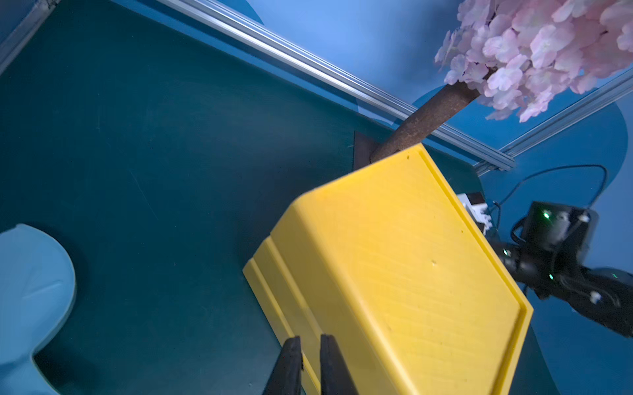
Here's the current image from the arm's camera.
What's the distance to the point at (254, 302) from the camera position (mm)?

It's roughly 313 millimeters from the lens.

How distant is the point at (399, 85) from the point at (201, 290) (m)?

They're about 0.611 meters apart.

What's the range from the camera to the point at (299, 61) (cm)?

Roughly 48.3 centimeters from the viewpoint.

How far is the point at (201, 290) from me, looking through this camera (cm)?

Somewhere near 29.1 centimeters.

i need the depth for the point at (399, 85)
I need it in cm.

Estimated at 57.2 centimeters.

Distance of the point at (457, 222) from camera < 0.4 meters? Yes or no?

Yes.

